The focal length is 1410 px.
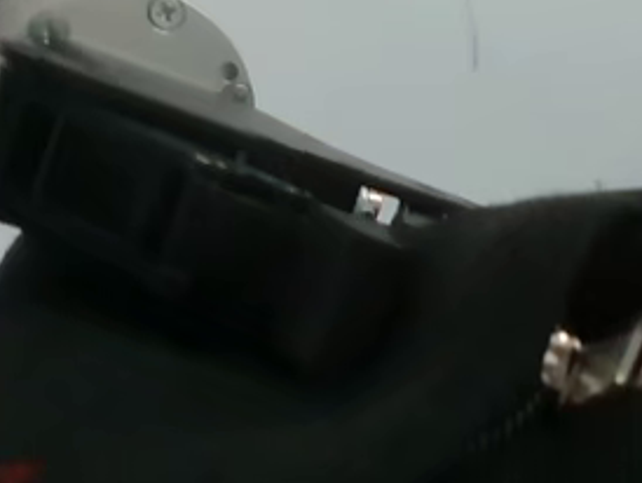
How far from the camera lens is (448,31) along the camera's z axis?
0.820 m

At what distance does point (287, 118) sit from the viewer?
0.790 meters

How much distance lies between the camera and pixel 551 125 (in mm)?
850

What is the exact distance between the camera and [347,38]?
0.798m

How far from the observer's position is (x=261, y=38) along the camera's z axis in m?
0.781

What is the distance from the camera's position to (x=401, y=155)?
32.16 inches

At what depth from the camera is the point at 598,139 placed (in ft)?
2.831
